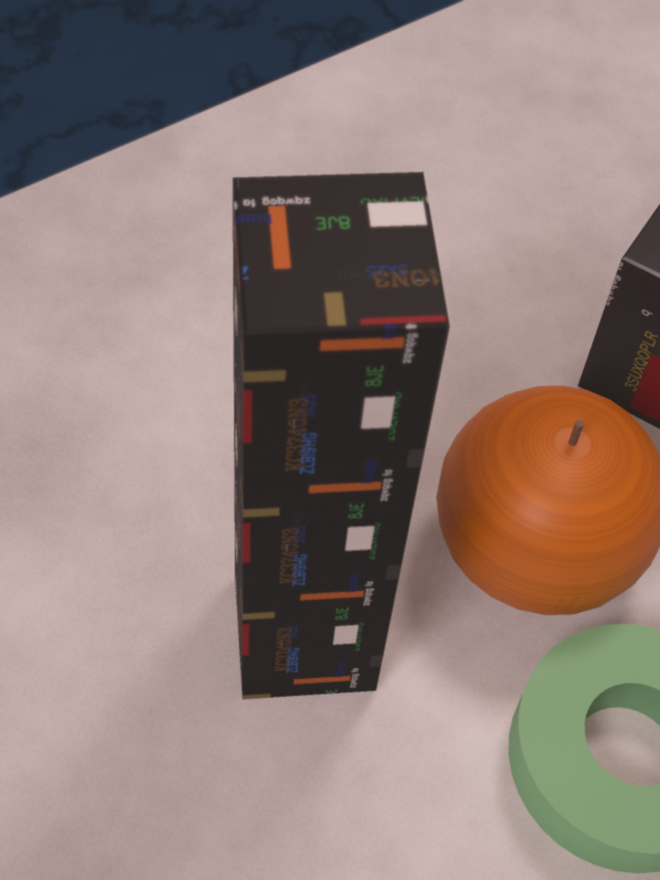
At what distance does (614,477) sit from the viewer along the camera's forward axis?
41.4 cm

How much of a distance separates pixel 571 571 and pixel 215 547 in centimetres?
12.0

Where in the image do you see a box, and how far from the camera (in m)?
(328, 418), 0.311 m

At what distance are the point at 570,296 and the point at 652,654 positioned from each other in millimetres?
155

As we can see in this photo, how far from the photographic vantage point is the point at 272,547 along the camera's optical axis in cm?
35.8

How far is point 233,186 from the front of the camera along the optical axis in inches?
11.99

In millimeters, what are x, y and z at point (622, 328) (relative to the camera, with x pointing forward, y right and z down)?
(475, 98, -37)

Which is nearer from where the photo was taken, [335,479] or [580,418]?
[335,479]

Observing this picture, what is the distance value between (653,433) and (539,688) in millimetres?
119

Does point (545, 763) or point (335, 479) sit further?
point (545, 763)

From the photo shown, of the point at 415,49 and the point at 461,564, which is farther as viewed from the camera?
the point at 415,49

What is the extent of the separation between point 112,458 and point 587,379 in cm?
16.9

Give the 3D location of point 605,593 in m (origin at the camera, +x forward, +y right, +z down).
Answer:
(0.426, 0.082, 0.046)

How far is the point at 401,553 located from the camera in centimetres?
36.7

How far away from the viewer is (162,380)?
50.3 cm

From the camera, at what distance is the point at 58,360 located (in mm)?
505

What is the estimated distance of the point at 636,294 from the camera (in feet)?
1.51

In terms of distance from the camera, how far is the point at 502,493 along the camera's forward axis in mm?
416
